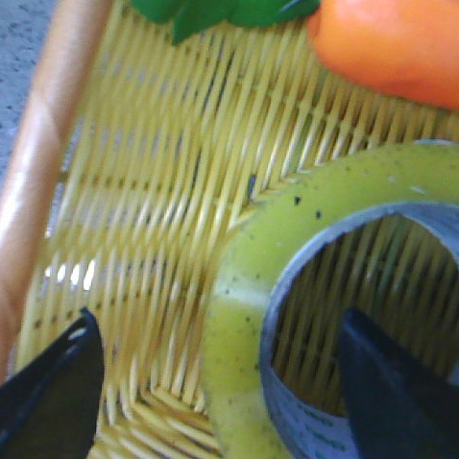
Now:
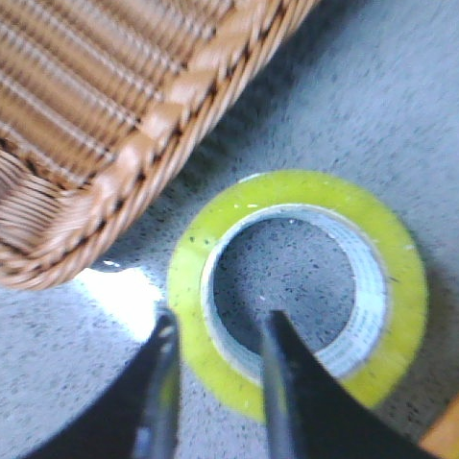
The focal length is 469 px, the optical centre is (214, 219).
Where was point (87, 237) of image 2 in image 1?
out of view
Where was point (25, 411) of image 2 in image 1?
out of view
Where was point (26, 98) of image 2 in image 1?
out of view
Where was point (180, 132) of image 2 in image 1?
out of view
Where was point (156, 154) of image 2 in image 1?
out of view
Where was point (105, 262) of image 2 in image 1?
out of view
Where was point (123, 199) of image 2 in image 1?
out of view
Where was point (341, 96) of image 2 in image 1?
out of view
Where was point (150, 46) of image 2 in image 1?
out of view
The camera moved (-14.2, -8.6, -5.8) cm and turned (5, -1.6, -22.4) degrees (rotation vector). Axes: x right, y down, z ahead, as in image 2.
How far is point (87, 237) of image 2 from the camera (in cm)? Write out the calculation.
In image 1: out of view, so can't triangulate
Depth ≈ 19.2 cm
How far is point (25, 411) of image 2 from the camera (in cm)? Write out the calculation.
In image 1: out of view, so can't triangulate
Depth ≈ 25.4 cm
